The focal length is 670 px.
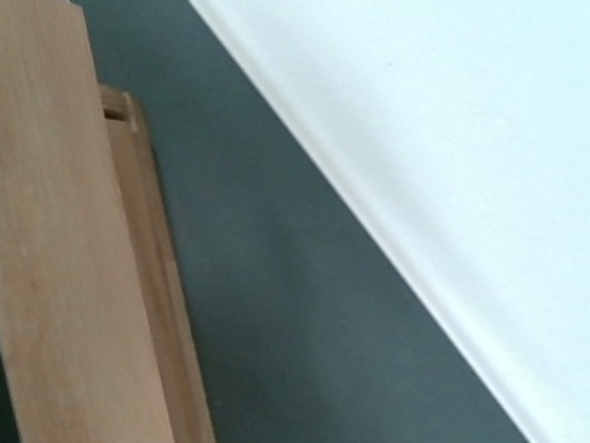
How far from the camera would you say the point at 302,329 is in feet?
1.263

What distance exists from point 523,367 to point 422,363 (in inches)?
2.03

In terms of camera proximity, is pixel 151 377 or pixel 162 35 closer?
pixel 151 377

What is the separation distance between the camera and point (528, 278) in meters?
0.336

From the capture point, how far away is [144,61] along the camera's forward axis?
0.417 meters

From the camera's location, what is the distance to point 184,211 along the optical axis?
1.350ft

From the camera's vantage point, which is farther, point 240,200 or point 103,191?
point 240,200

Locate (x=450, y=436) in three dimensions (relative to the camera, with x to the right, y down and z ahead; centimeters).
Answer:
(8.4, 11.6, 35.5)

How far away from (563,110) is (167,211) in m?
0.229

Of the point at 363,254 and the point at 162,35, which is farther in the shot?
the point at 162,35

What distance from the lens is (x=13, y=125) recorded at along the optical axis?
0.626 feet

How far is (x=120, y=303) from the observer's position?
0.689 ft

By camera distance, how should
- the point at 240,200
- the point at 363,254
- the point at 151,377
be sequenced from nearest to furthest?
1. the point at 151,377
2. the point at 363,254
3. the point at 240,200

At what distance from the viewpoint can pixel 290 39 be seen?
0.378m

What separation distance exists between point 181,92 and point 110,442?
0.862 feet

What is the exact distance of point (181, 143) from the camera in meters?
0.410

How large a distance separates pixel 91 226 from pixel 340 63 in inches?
7.96

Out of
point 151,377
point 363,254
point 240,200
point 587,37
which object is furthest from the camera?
point 240,200

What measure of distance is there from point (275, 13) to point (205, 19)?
0.135 feet

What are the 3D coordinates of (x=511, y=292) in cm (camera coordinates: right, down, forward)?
(10.8, 3.6, 33.9)

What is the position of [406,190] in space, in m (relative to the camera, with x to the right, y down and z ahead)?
(0.058, -0.016, 0.357)

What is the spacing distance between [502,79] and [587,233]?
86 mm

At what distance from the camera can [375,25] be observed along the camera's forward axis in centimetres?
36.1
